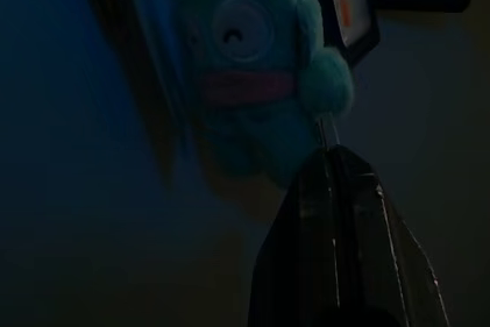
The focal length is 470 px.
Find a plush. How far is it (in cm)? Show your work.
Position in the image: (254, 65)
Edge pixels: (192, 89), (323, 30)
Apparent span = sqrt((323 - 192)^2 + (89 - 30)^2) = 144 px
True span: about 5.7 cm
Depth = focal length * true span / apparent span = 470 * 5.7 / 144 = 18.6 cm
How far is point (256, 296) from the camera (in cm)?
7.7
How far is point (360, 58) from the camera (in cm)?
22.9
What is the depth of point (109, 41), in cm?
18.8
